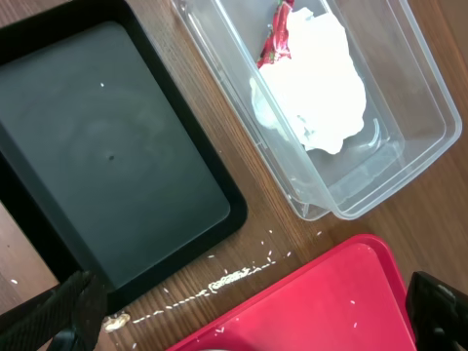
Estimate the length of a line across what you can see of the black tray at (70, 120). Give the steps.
Physical size ≈ 27.6 cm
Edge pixels: (10, 25), (174, 271)
Size in pixels = √((174 - 10)² + (271 - 25)²) = 296 px
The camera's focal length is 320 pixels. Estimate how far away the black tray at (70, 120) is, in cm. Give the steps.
Depth = focal length · physical size / size in pixels = 320 · 27.6 / 296 = 29.8 cm
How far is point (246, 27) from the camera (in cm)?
37.3
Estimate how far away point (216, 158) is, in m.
0.358
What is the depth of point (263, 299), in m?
0.379
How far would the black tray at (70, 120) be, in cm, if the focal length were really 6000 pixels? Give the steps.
Depth = focal length · physical size / size in pixels = 6000 · 27.6 / 296 = 559.5 cm
